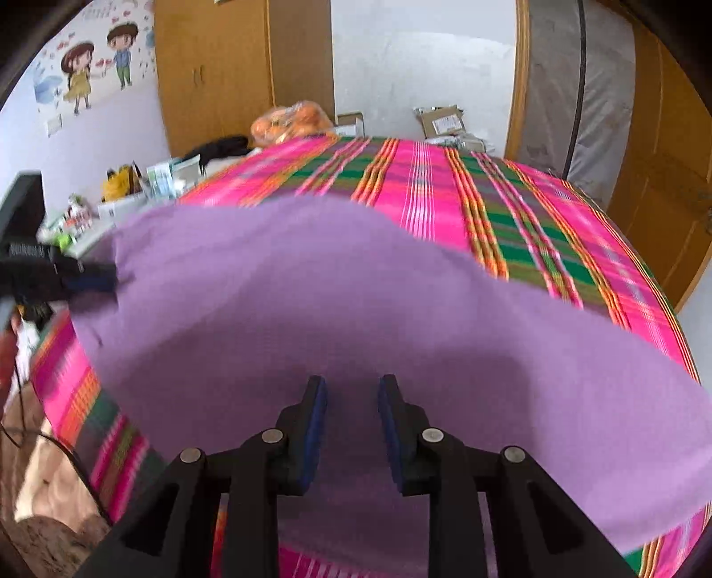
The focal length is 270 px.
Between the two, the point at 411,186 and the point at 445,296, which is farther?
the point at 411,186

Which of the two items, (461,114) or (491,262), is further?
(461,114)

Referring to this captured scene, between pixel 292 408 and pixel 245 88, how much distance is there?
4.089ft

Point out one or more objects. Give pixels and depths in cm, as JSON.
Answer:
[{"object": "orange bag", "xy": [289, 122], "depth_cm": 71.1}, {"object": "purple garment", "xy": [356, 303], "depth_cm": 15.7}, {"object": "plaid cover", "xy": [511, 200], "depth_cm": 30.8}]

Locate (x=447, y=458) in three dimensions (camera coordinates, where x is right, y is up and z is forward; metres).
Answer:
(0.026, -0.041, 0.065)

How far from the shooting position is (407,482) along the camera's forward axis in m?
0.064

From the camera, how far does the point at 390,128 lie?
1.224 meters

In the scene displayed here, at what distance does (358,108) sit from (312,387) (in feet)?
5.203

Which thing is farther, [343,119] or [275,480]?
[343,119]

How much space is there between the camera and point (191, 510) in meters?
0.044

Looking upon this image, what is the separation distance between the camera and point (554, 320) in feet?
0.472

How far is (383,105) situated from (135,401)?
156.7 cm

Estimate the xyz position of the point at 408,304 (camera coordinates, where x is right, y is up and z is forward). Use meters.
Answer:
(0.032, 0.004, 0.155)

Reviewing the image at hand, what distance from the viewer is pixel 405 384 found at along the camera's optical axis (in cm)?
12.5

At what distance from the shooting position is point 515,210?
0.286 metres

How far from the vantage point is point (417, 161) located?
1.332 ft

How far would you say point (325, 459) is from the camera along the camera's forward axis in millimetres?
104

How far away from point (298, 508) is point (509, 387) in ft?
0.372
